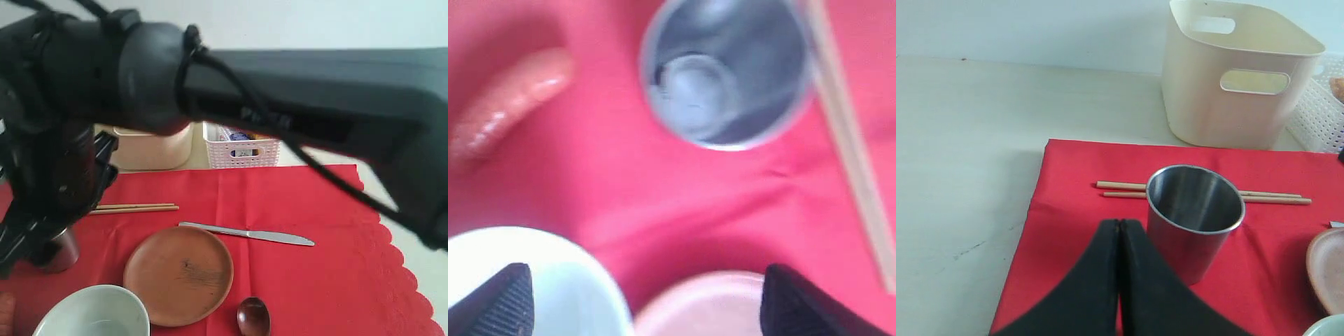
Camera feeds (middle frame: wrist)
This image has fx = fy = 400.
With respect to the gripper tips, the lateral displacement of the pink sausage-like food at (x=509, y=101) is 76 millimeters left.
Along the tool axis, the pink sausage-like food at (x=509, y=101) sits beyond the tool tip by 127 millimeters.
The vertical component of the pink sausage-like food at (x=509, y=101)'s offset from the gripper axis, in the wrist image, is 36 millimeters up.
